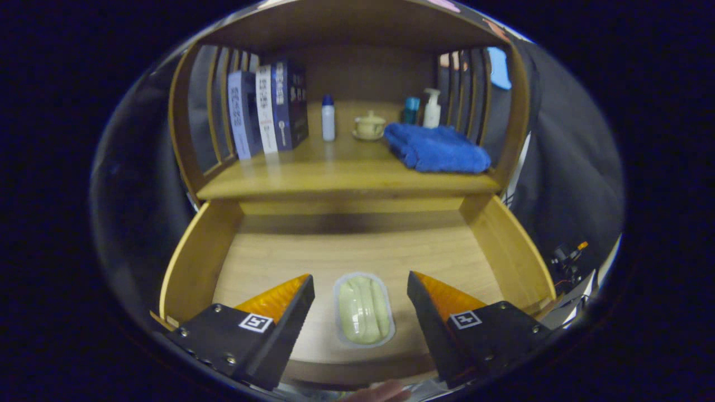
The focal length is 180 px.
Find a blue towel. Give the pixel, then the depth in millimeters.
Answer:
[435,148], 273 millimeters

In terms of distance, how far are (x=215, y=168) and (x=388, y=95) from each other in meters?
0.497

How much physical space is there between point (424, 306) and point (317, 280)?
18.8 centimetres

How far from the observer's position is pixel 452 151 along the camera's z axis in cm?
27.4

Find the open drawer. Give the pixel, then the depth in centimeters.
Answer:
[357,262], 27.7 centimeters

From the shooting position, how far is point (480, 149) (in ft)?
0.954

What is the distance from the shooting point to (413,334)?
0.182 meters

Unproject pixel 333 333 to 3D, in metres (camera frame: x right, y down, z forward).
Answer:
(-0.036, 0.190, 0.186)

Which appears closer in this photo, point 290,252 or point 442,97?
point 290,252

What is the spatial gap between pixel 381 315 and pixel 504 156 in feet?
1.183

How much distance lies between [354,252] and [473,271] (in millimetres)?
214

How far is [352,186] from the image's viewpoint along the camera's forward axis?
247 mm

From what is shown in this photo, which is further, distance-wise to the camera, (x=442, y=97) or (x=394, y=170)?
(x=442, y=97)

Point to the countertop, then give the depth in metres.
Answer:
(335, 172), 0.281 metres

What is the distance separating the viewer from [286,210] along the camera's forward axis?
0.348m

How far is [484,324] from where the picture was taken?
55mm

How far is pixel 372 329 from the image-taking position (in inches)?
7.16

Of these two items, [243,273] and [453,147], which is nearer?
[243,273]

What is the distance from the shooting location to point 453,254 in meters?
0.291

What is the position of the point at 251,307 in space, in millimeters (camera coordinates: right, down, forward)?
(-67, 69, 81)
